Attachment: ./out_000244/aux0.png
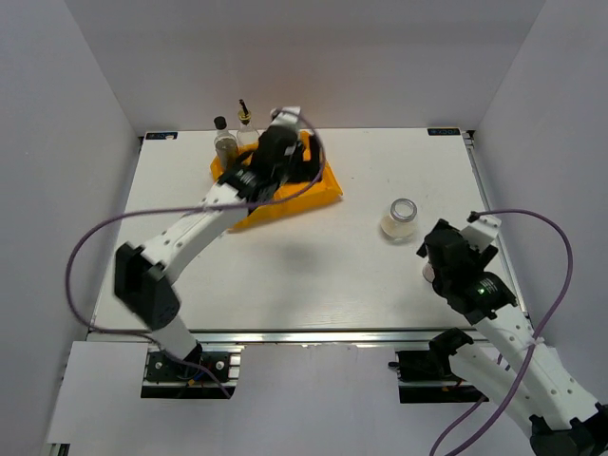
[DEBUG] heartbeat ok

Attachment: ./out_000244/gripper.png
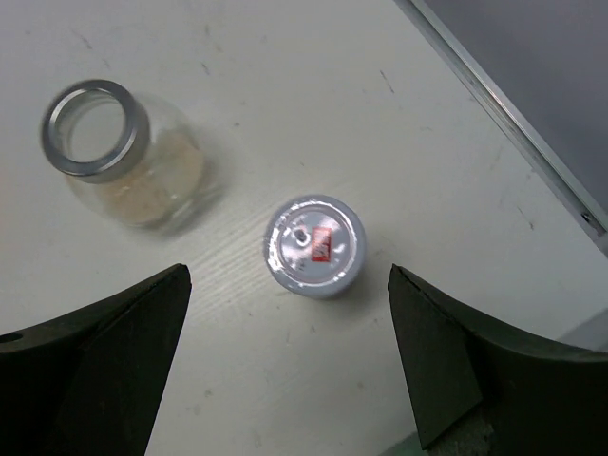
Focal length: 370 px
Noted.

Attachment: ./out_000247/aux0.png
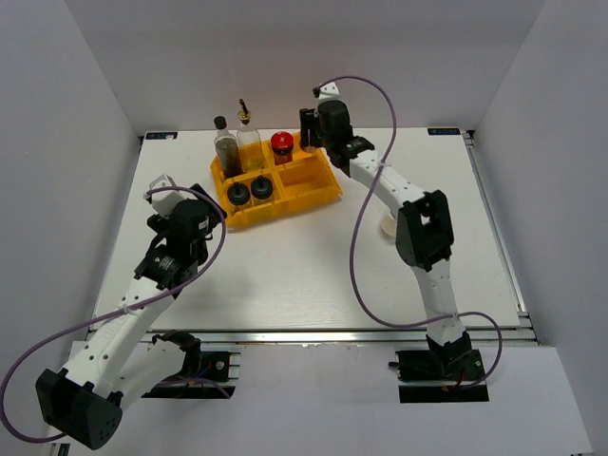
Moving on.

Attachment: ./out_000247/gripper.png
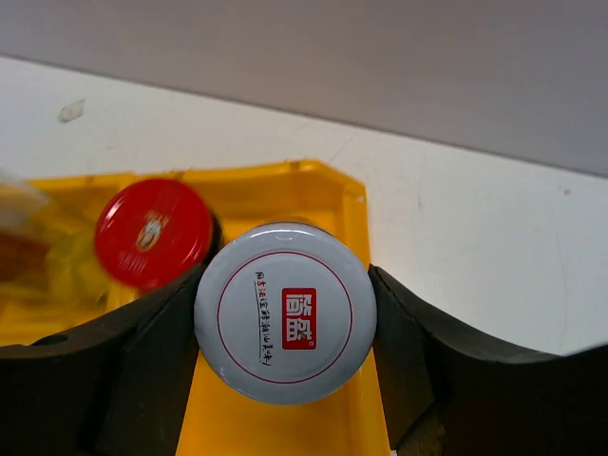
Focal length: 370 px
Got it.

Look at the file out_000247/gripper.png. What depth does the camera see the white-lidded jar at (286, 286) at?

The camera is separated from the white-lidded jar at (286, 286) by 11.7 centimetres.

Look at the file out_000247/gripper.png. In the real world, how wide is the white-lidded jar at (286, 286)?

The span of the white-lidded jar at (286, 286) from edge to edge is 5.8 centimetres.

